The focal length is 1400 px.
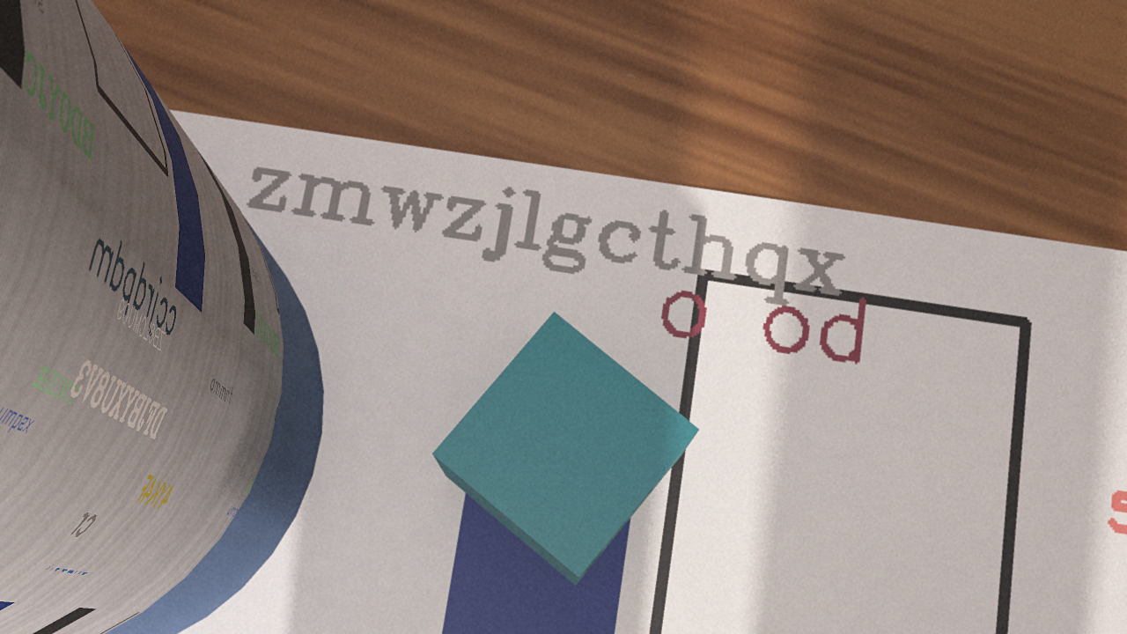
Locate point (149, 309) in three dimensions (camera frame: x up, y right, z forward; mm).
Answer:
(1, -43, 144)

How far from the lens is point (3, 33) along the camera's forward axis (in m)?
0.104

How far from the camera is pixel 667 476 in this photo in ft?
0.818

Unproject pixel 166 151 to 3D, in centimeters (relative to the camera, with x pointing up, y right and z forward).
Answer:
(1.8, -4.4, 15.4)

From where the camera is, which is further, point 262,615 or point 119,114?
point 262,615

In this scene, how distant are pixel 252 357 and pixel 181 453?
0.081 feet

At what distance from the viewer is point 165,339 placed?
151 mm

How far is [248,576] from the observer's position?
0.242 m

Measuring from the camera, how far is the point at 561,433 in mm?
221

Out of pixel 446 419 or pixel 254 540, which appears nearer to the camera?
pixel 254 540

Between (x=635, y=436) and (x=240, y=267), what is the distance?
2.71 inches

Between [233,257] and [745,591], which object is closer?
[233,257]

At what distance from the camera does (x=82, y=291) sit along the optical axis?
4.90 inches

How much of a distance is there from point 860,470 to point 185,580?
0.118 meters

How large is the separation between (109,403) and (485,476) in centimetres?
8.7

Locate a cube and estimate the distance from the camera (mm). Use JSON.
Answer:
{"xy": [564, 447], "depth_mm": 220}

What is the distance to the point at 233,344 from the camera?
0.589 ft

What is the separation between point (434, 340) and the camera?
0.254m
